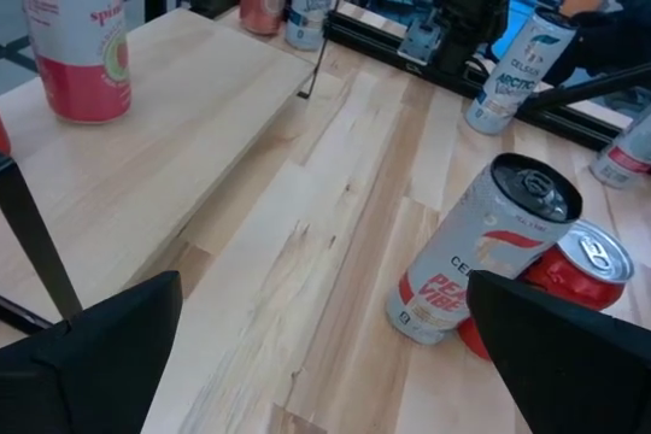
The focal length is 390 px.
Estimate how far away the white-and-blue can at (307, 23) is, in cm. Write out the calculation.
True size ≈ 5.1 cm
Endpoints: (288, 19), (321, 26)
Apparent size = √((321 − 288)² + (26 − 19)²) = 34 px
Distance from the camera = focal length × true size / apparent size = 390 × 5.1 / 34 = 58.5 cm
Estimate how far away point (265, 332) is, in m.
0.29
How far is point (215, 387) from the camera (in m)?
0.26
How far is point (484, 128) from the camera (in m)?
0.56
